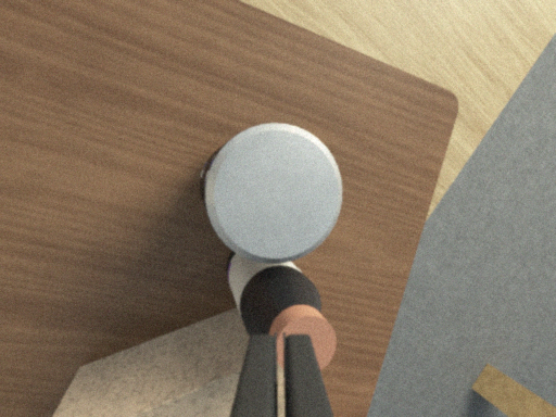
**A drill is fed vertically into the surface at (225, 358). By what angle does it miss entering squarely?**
90°

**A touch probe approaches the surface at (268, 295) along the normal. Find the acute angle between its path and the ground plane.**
22°

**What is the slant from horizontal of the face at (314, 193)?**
0°

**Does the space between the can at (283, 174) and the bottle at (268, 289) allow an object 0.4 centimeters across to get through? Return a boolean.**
true

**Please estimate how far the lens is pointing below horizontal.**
74°

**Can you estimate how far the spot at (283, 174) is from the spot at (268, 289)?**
6.3 centimeters

